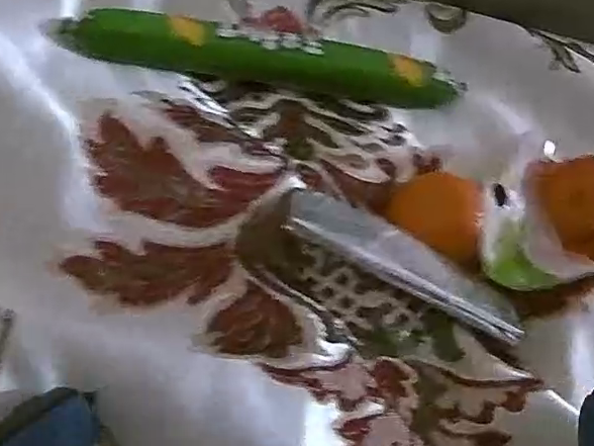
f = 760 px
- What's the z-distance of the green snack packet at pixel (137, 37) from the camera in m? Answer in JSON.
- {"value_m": 0.24}
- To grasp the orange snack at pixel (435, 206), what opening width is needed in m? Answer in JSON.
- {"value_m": 0.03}
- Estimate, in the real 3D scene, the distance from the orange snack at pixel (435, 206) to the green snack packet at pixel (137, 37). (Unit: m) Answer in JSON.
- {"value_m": 0.11}
